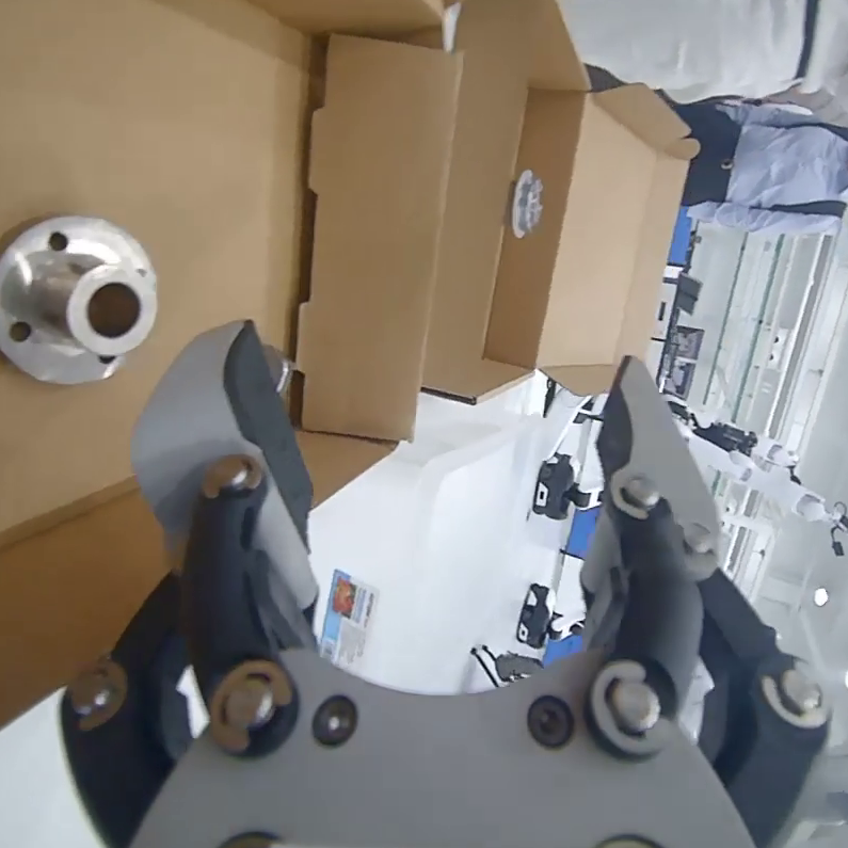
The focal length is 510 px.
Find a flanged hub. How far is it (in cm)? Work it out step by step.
Pixel: (68, 298)
Endpoints: (8, 362), (131, 234)
Size in the image = sqrt((131 - 8)^2 + (362 - 234)^2) = 178 px
Actual size ≈ 5.7 cm
Depth = focal length * actual size / size in the image = 510 * 5.7 / 178 = 16.3 cm
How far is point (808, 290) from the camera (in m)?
4.464
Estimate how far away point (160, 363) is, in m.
0.211
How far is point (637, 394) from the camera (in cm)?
11.4
